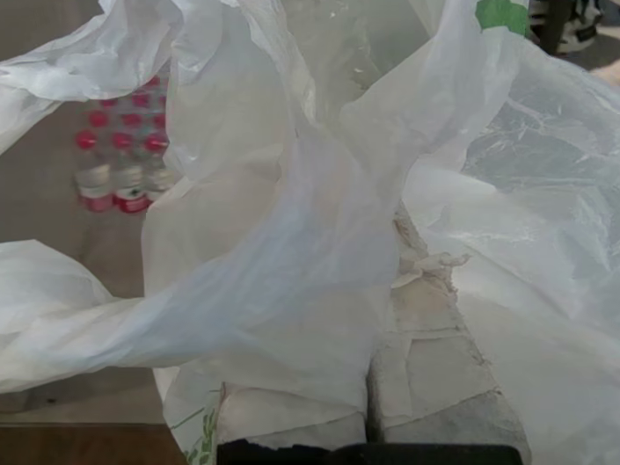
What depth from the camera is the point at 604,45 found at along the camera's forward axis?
5.313 feet

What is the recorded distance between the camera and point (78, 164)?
0.983 m

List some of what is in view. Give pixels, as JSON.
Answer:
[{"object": "trash bag", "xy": [287, 179]}]

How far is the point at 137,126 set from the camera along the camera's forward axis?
98.5 centimetres

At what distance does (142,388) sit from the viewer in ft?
2.786

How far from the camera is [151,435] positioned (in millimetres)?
803

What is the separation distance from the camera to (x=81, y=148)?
0.962m
